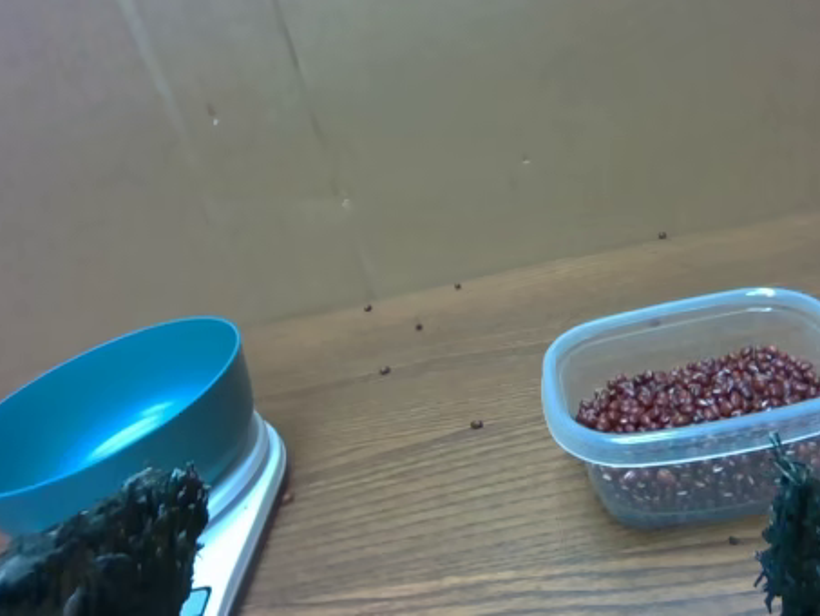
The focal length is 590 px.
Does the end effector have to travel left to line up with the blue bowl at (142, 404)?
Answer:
Yes
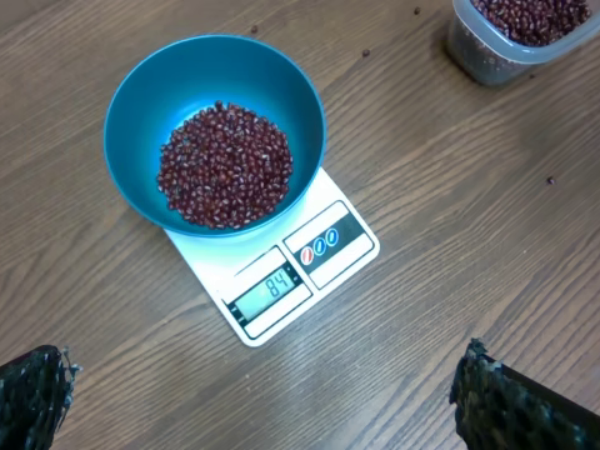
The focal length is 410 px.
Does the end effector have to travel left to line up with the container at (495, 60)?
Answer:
No
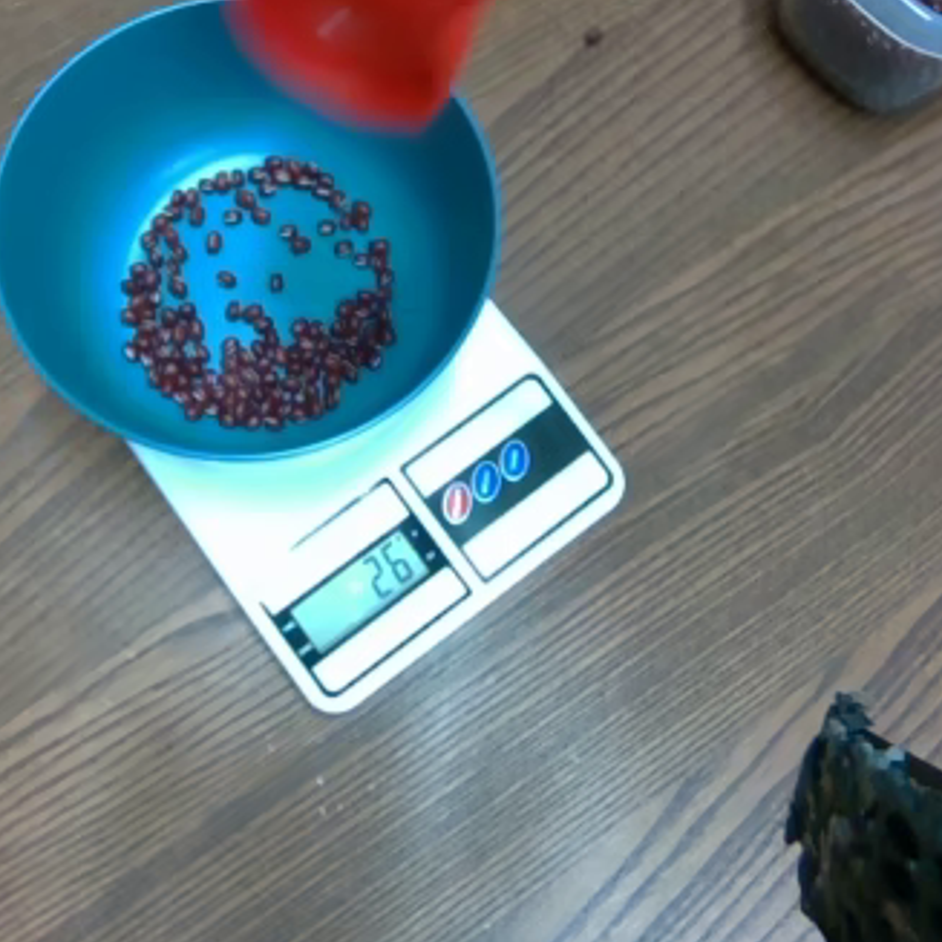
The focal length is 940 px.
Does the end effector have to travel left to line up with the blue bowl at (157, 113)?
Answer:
Yes
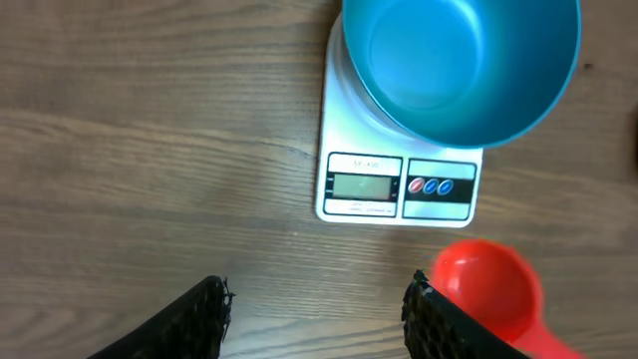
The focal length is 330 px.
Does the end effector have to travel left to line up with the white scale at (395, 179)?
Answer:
No
